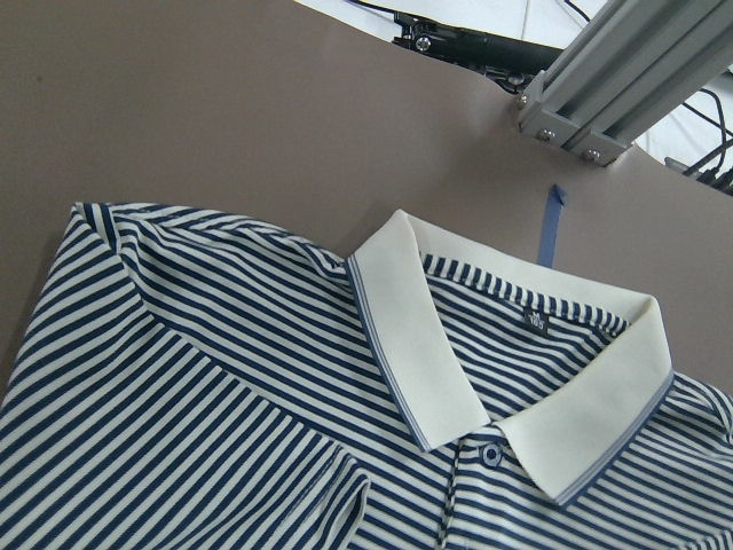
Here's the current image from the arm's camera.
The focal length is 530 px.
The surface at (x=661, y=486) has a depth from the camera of 10.7 inches.
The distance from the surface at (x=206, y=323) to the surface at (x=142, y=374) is 1.3 inches.
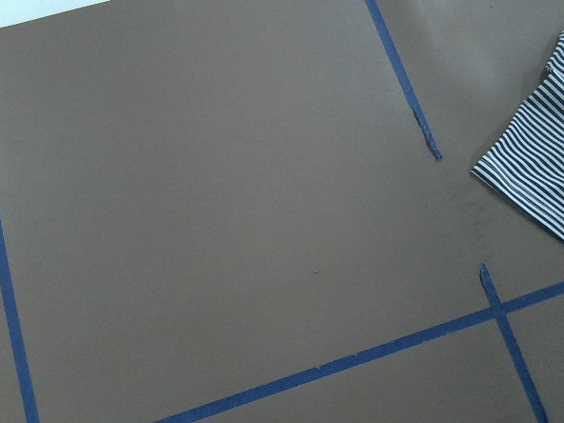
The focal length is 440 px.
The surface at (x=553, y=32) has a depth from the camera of 18.1 inches.
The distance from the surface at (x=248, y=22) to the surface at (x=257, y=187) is 6.8 inches.
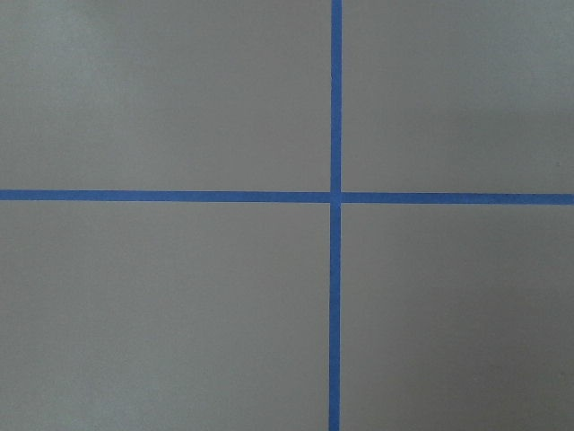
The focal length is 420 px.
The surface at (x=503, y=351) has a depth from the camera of 14.9 inches.
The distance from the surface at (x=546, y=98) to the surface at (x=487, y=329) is 8.7 inches.
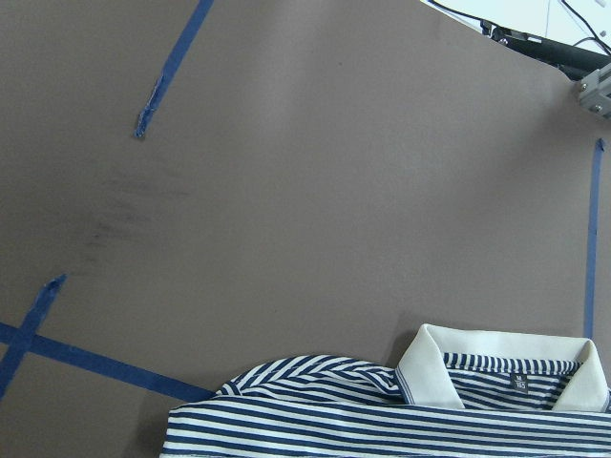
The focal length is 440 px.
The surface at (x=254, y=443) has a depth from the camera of 10.3 inches.
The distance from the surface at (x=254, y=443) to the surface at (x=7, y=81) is 11.2 inches.
